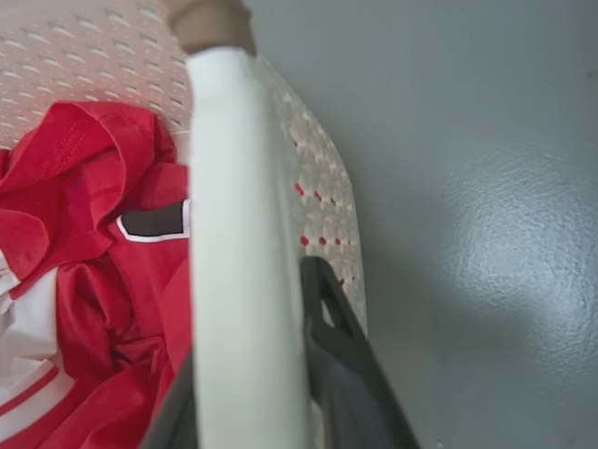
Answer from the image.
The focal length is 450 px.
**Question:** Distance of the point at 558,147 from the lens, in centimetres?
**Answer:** 18.9

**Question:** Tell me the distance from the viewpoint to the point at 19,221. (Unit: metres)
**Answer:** 0.198

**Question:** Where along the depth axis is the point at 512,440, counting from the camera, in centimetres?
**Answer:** 19.1

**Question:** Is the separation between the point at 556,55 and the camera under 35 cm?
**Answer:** Yes.

